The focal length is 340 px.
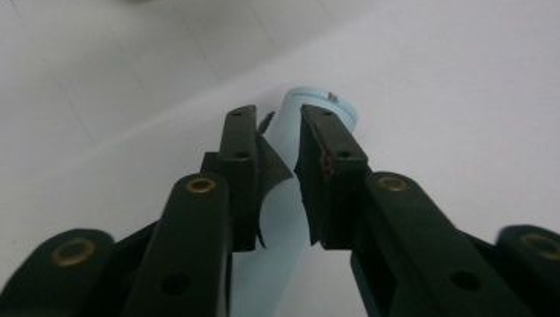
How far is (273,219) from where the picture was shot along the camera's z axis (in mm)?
110

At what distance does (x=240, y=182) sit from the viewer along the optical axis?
3.20 inches

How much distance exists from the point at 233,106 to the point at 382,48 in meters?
0.078

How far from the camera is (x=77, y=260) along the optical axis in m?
0.056

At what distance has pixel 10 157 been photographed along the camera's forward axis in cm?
13.0

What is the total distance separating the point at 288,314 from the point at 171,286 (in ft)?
0.343

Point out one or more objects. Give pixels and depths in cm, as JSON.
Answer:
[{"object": "handle", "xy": [280, 200], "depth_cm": 10.8}]

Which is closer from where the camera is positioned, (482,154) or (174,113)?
(174,113)

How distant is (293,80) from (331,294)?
0.319ft

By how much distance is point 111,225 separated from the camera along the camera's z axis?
13.5 cm

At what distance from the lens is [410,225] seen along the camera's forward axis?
66 mm

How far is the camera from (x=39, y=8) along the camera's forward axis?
137 millimetres

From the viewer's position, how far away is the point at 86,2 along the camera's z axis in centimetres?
14.1

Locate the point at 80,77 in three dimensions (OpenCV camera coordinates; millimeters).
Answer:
(-86, -35, 138)

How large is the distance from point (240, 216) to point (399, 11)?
139mm

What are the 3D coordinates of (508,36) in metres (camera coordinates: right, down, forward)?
(0.117, -0.063, 0.176)

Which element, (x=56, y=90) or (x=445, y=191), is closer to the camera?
(x=56, y=90)

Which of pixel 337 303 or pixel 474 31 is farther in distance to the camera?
pixel 474 31
